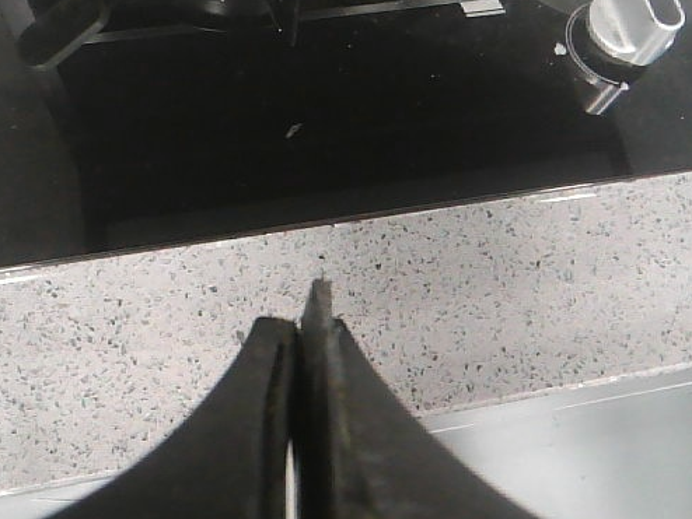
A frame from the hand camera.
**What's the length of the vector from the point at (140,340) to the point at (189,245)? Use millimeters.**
Roughly 44 mm

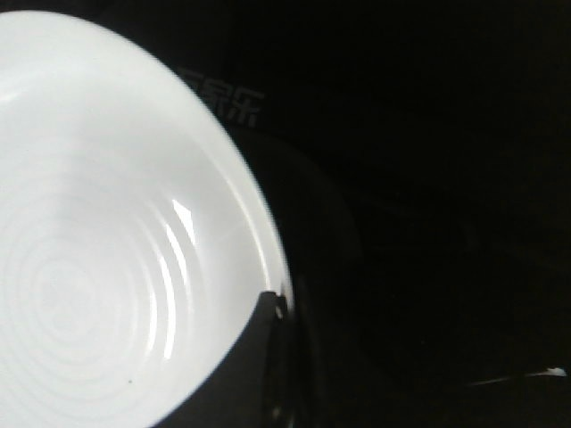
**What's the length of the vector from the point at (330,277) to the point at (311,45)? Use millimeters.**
Roughly 95 mm

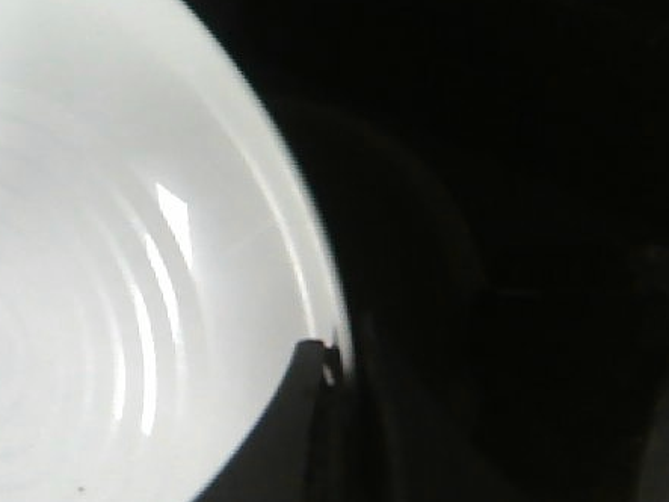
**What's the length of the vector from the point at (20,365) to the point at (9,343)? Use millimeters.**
Roughly 5 mm

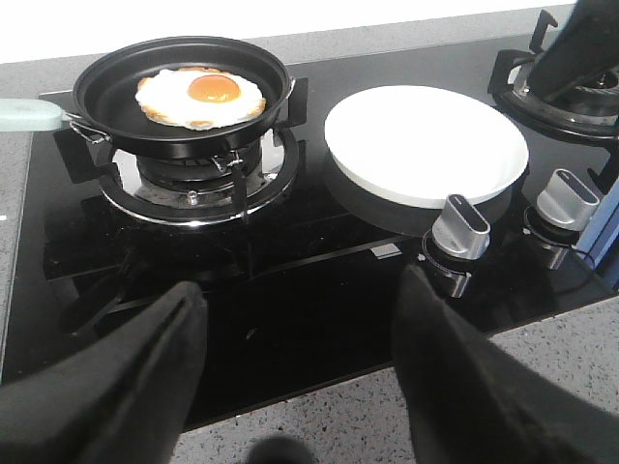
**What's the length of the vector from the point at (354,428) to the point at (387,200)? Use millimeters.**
Roughly 195 mm

